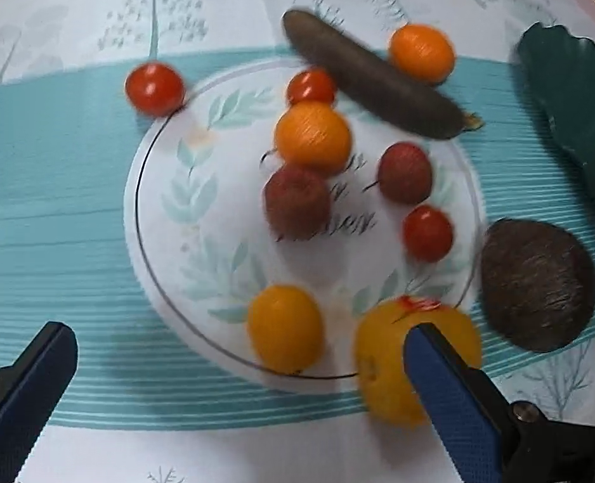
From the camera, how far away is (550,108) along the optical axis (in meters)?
0.227

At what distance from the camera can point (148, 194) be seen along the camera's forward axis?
19.3 centimetres

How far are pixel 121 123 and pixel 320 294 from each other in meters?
0.152

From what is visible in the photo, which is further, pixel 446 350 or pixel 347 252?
pixel 347 252

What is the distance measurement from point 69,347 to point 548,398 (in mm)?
233

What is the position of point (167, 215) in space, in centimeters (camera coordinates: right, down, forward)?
(-6.6, -1.3, 19.0)

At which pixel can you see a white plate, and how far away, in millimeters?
(174, 243), 185 millimeters

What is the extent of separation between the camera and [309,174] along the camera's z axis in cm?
18.0

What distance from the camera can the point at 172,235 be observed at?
186mm

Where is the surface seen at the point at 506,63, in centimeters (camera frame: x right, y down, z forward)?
(19.2, -15.1, 28.4)

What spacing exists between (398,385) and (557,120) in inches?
8.66

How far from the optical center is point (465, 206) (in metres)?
0.216

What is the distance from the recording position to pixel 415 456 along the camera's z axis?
159 mm

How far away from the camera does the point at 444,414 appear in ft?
0.297

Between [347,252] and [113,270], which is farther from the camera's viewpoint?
[347,252]

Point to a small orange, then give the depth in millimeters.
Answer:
[284,326], 149 millimeters

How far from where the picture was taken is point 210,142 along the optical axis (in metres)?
0.210

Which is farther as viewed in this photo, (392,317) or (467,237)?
(467,237)

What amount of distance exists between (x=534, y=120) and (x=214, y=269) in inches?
10.43
